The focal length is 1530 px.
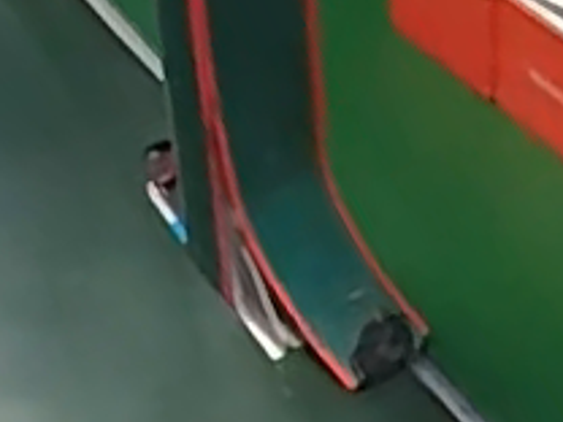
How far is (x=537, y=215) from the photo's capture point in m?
0.672

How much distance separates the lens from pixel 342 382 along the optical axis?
0.526 m

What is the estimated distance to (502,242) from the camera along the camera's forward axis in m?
0.673

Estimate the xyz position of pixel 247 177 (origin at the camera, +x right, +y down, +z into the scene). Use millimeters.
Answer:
(-11, -12, 527)

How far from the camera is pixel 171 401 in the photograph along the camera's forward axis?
0.529 metres

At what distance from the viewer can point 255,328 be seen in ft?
1.820

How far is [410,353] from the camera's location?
0.537 meters

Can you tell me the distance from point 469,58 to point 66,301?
0.218 meters

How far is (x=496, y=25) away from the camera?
65.5cm

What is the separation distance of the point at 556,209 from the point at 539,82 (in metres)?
0.066

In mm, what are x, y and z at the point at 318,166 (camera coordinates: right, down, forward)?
(12, -15, 515)

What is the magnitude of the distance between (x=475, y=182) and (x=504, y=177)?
0.047 feet

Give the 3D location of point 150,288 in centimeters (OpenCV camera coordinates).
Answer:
(-5.0, 2.9, 58.7)

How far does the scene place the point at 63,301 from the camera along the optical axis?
0.585 metres

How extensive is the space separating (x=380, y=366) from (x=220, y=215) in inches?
3.15

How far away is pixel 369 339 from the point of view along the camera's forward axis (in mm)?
537
